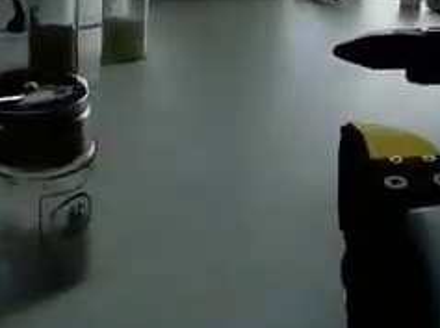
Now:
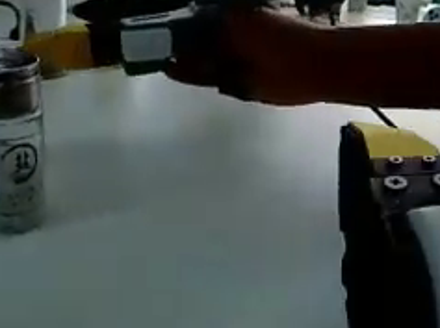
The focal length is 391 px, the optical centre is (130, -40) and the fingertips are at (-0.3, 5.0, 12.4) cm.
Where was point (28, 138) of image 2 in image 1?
[82, 186]
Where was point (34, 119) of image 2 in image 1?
[85, 165]
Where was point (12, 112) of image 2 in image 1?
[62, 156]
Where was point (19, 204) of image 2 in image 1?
[71, 259]
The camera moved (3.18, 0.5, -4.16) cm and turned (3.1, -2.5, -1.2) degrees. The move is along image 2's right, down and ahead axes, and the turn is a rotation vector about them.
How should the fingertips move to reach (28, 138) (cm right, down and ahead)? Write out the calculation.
Same point in image 1: (82, 186)
Lens distortion: too large to triangulate
Depth by eye: about 15.8 cm
Right of the camera: about -4.5 cm
Down from the camera: about 7.9 cm
From the fingertips = (right, down, depth) - fingertips = (-4.5, 7.9, 15.8) - (-0.3, 5.0, 12.4) = (-4.2, 2.9, 3.4) cm
Is that point where the fingertips would close? no
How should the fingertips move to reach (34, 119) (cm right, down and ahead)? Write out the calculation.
Same point in image 1: (85, 165)
Lens distortion: significant, but it mostly cancels in the depth
Corrected for the turn = (85, 165) rotated by (-3.1, 2.5, 1.2) degrees = (96, 191)
Shift in y = 191 - 119 = 72 px
Pixels from centre = 191 - (-40) = 231 px
Depth = (focal length * move down - pixels from centre * move ahead) / shift = (391 * 0.5 - 231 * (-4.16)) / 72 = (195.5 - (-960.96)) / 72 = 1156.46 / 72 = 16.1 cm
Right of the camera: about -4.3 cm
Down from the camera: about 7.1 cm
From the fingertips = (right, down, depth) - fingertips = (-4.3, 7.1, 16.1) - (-0.3, 5.0, 12.4) = (-4.0, 2.1, 3.7) cm
Is that point where the fingertips would close? no
